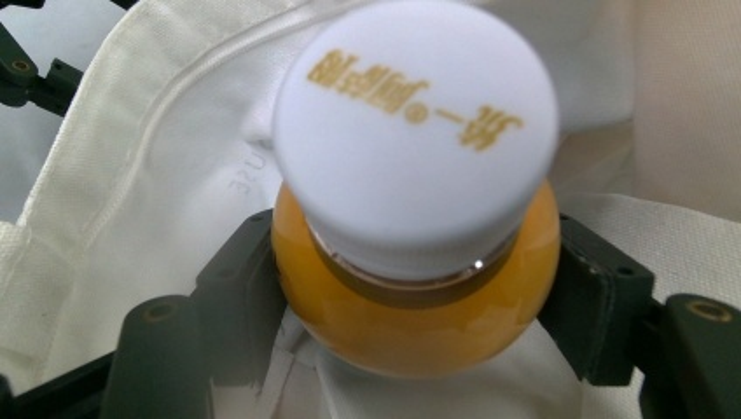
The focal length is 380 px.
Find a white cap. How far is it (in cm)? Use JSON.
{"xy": [418, 117], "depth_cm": 2.9}
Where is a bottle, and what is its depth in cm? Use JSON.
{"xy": [415, 215], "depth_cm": 2.7}
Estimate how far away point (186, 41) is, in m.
0.142
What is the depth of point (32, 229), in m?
0.088
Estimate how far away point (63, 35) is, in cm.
26.9
